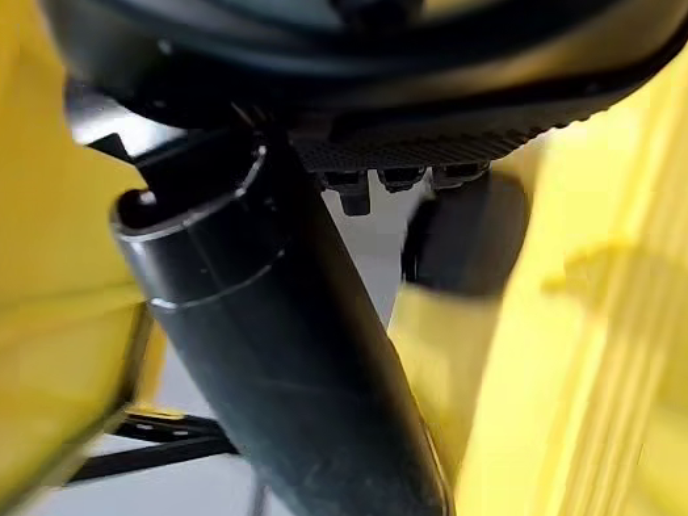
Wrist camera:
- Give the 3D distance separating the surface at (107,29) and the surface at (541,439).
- about 0.290 meters
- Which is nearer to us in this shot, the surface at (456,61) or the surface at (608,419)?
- the surface at (456,61)
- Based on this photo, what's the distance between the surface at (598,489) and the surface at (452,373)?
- about 0.163 meters
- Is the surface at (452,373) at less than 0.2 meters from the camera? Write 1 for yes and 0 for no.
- 0
